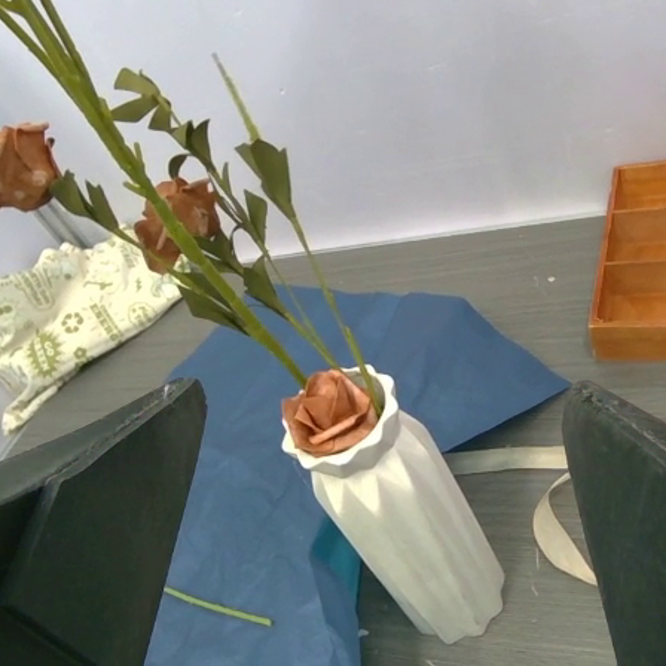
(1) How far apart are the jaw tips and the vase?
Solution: 22.0 cm
